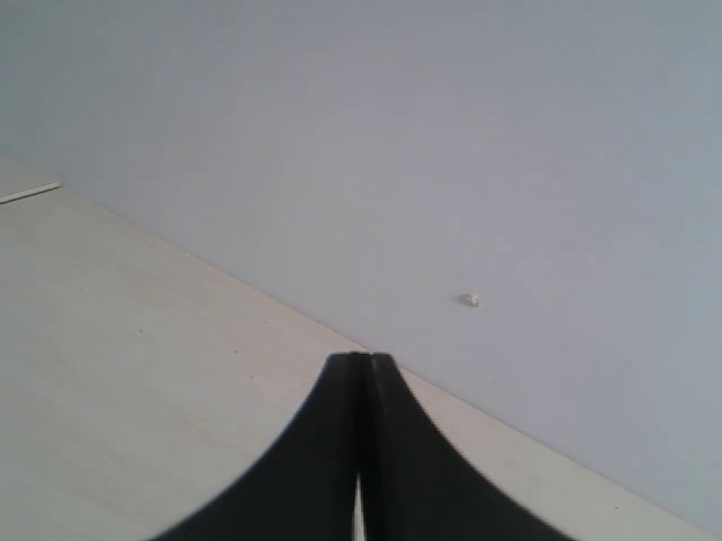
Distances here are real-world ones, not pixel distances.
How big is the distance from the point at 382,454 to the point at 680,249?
2.000 ft

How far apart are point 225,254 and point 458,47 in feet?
1.181

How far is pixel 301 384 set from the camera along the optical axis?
22.24 inches

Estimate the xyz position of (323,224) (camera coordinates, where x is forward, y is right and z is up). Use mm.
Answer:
(647, -42, 24)

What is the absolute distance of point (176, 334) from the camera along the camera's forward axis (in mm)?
536

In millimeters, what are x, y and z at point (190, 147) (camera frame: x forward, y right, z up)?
(641, -194, 113)

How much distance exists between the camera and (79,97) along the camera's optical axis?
2.105 feet

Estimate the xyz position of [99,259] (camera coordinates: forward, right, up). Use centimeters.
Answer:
(58.8, -27.2, -1.5)

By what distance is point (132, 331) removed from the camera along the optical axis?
0.506m

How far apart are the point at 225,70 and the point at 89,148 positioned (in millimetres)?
200

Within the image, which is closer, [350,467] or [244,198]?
[350,467]

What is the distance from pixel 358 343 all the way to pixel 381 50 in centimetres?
35.2

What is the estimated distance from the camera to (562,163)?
576 millimetres

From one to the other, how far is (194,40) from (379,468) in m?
0.602

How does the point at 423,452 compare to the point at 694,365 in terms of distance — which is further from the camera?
the point at 694,365

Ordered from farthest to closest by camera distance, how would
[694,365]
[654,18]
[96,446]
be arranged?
1. [694,365]
2. [654,18]
3. [96,446]

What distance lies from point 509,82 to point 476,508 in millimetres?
545

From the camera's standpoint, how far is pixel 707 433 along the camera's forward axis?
2.166ft

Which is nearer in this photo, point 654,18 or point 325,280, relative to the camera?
point 654,18

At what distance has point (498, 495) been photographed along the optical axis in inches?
2.74

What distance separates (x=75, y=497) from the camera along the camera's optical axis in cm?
33.9

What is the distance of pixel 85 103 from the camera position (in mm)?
643

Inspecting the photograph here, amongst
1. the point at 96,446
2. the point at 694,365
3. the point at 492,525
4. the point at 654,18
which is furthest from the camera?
the point at 694,365
